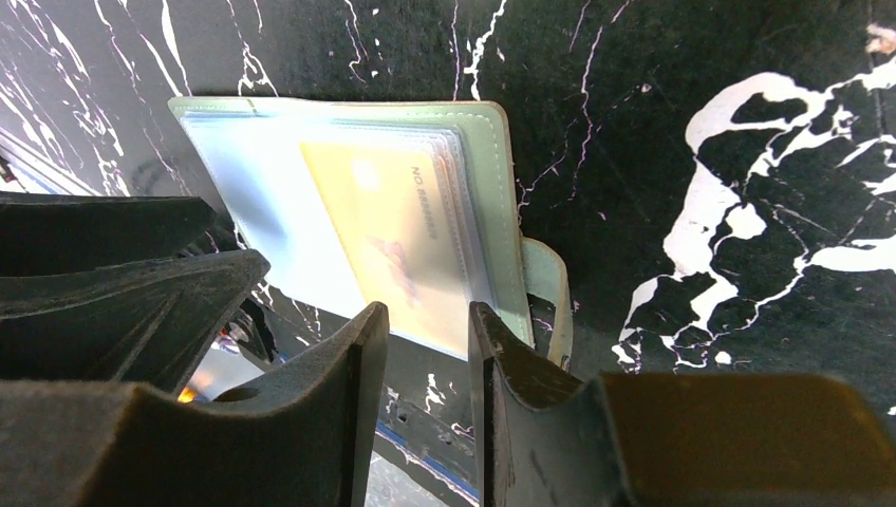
The side offset from the fingertips to the card holder near (365, 185) works out to 20mm to the left.
